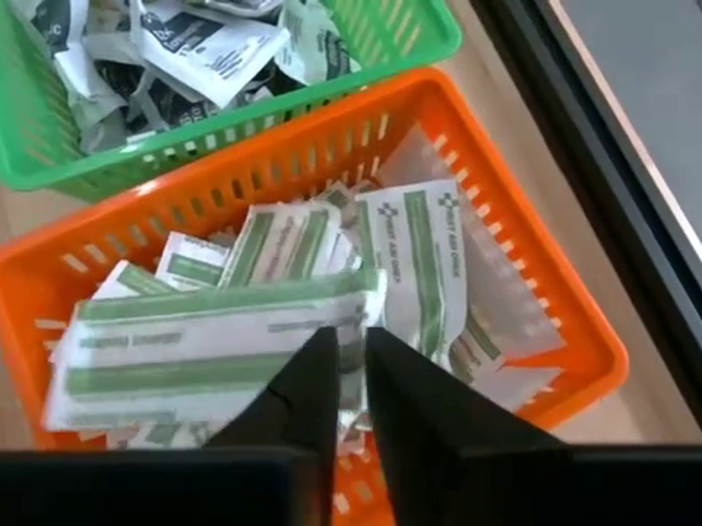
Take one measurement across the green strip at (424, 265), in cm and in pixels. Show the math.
Actual size ~ 5.5 cm
Edges: (417, 191), (433, 352)
Size in pixels = sqrt((433 - 417)**2 + (352 - 191)**2) = 162 px
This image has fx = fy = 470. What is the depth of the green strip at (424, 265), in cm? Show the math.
Depth = focal length * actual size / size in pixels = 470 * 5.5 / 162 = 16.0 cm
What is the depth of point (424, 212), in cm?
16.1
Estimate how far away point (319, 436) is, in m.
0.061
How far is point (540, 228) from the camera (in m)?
0.140
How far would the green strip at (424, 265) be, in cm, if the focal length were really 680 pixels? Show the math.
Depth = focal length * actual size / size in pixels = 680 * 5.5 / 162 = 23.1 cm
